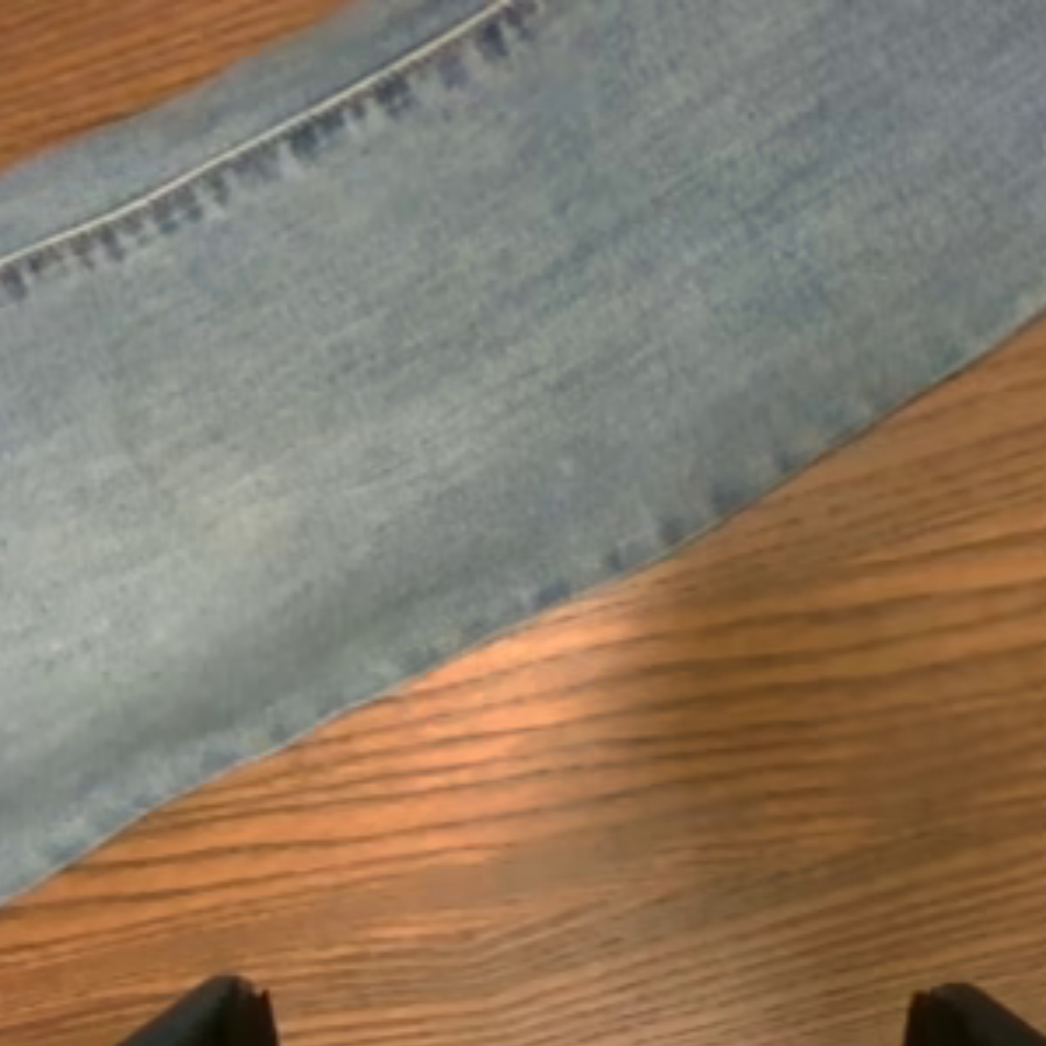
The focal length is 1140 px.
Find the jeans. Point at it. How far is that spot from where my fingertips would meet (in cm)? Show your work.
Where the fingertips would meet: pixel (581, 1041), depth: about 9.5 cm
Jeans: pixel (358, 351), depth: about 29.2 cm
Ahead = object depth - fingertip depth = 29.2 - 9.5 = 19.7 cm
Right of the fingertips: about -5.8 cm
Down from the fingertips: about -10.5 cm
Total distance = sqrt(ahead^2 + right^2 + down^2) = sqrt(19.7^2 + (-5.8)^2 + (-10.5)^2) = 23.1 cm
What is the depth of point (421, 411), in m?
0.29
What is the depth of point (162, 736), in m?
0.31
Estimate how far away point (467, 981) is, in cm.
30.7
